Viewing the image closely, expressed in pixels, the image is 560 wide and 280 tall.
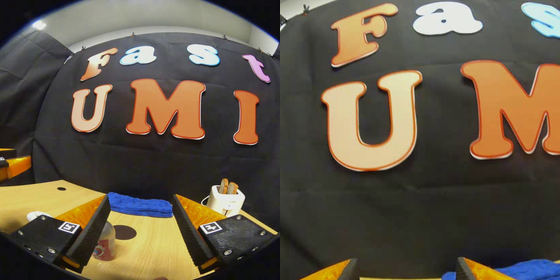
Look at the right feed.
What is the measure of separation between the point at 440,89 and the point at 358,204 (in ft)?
1.45

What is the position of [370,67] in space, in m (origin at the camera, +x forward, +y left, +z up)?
(0.658, 0.154, 0.271)

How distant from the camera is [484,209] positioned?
0.54 m

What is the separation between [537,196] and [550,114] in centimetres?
26.2

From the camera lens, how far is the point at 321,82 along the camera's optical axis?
675mm

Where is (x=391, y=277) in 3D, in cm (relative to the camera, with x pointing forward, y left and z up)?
(54.1, 8.3, -47.9)

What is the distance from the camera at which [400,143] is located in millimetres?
594

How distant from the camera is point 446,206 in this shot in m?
0.56

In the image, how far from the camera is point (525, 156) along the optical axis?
536mm

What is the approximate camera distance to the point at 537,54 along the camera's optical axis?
0.60 m

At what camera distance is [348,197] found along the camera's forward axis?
1.920ft

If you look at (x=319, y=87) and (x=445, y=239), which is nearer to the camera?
(x=445, y=239)

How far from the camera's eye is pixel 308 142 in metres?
0.63

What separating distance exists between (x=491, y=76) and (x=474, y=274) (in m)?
0.58

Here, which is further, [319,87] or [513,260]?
[319,87]

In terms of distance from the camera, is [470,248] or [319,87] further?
[319,87]

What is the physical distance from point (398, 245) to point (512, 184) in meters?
0.38

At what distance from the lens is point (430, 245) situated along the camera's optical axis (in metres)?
0.55

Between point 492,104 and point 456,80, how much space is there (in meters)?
0.13

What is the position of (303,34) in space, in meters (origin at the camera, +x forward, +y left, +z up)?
(0.733, 0.472, 0.540)

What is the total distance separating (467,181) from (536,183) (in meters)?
0.20
